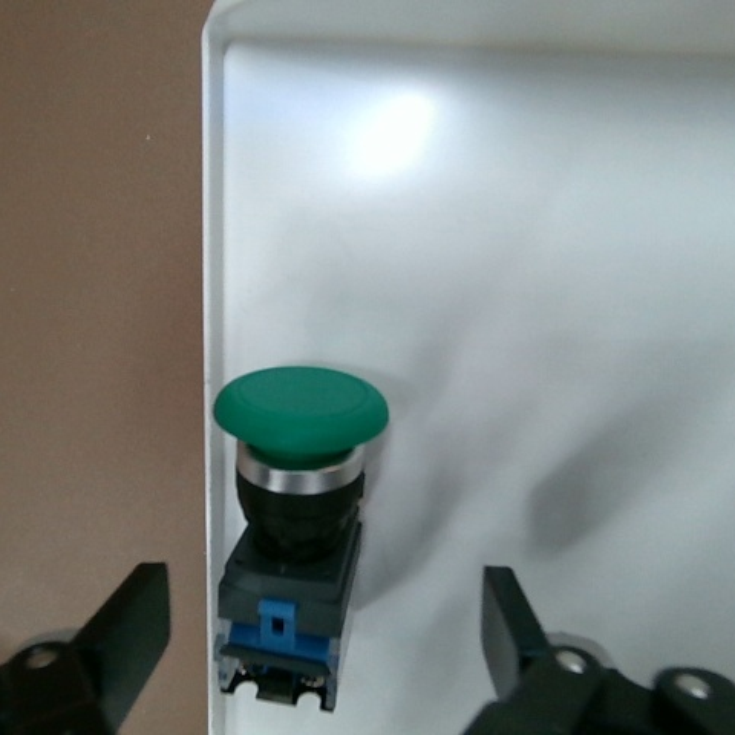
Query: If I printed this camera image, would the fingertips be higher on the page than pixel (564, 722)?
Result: Yes
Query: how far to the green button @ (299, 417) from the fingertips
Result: Approx. 61 mm
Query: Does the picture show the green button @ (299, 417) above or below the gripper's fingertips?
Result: Above
